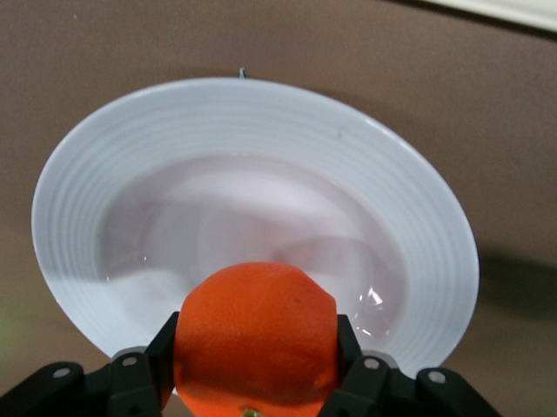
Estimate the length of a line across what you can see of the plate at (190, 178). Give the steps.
Real size ≈ 19.2 cm
Opposite edges: (32, 208), (472, 236)
Apparent size = √((472 − 32)² + (236 − 208)²) = 441 px
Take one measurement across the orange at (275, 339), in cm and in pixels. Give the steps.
Real size ≈ 5.9 cm
Opposite edges: (175, 339), (336, 339)
Apparent size = 336 − 175 = 161 px
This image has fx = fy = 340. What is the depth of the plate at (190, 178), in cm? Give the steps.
Depth = focal length × real size / apparent size = 340 × 19.2 / 441 = 14.8 cm
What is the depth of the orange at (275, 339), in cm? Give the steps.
Depth = focal length × real size / apparent size = 340 × 5.9 / 161 = 12.5 cm
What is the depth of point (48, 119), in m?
0.17
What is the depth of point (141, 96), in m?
0.12
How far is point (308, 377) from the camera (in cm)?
11.3
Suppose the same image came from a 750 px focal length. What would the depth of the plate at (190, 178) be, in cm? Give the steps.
Depth = focal length × real size / apparent size = 750 × 19.2 / 441 = 32.7 cm
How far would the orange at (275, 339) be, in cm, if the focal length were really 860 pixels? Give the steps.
Depth = focal length × real size / apparent size = 860 × 5.9 / 161 = 31.5 cm
